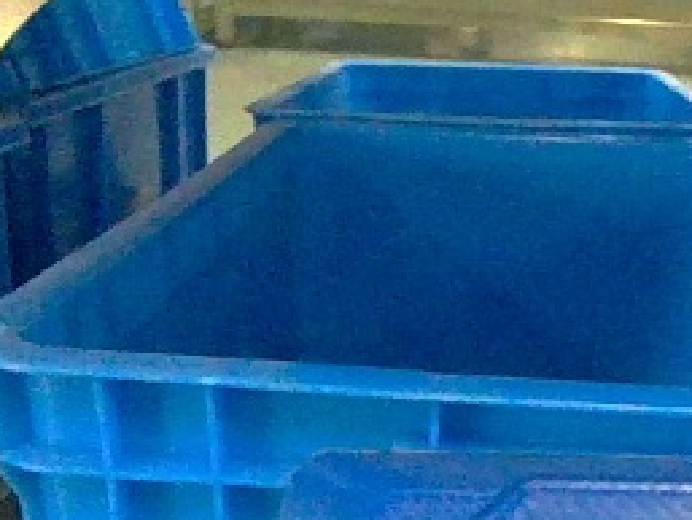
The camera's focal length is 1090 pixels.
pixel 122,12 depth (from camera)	90.1 centimetres
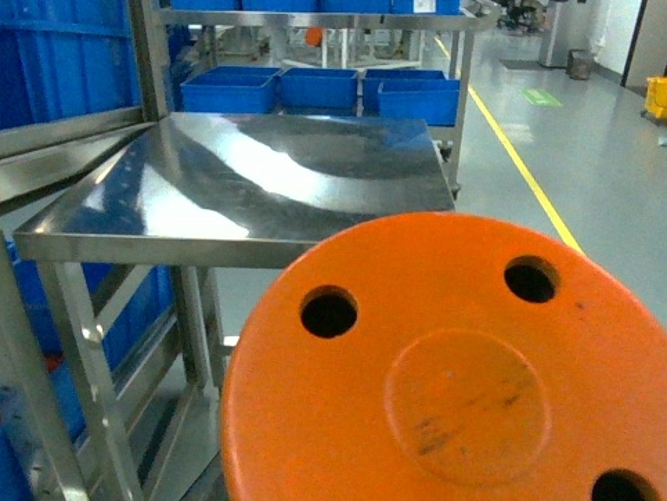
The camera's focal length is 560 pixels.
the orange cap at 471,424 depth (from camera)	7.2 centimetres
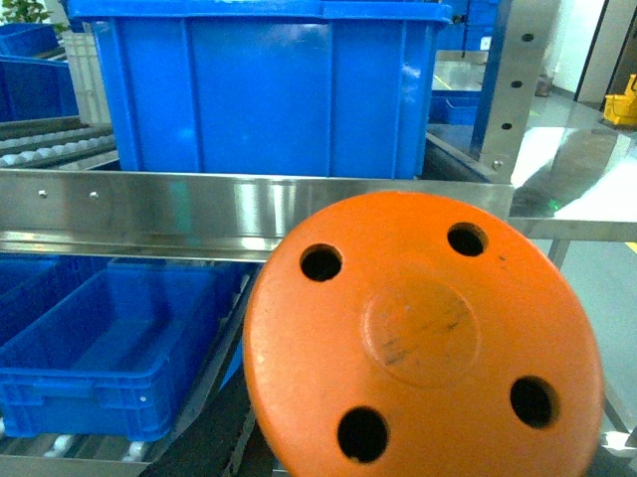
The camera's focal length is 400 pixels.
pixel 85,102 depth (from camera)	103.9 centimetres
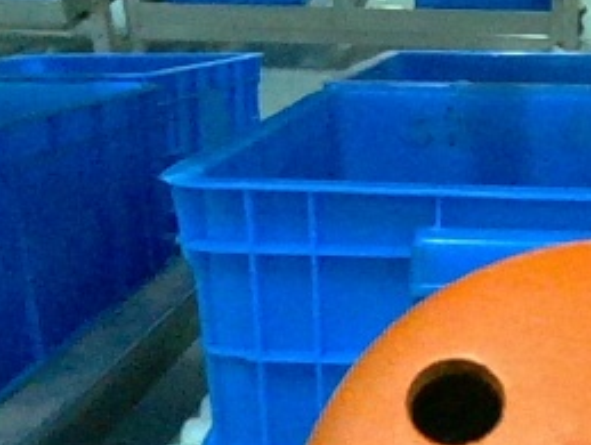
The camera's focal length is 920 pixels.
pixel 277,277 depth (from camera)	39.8 centimetres
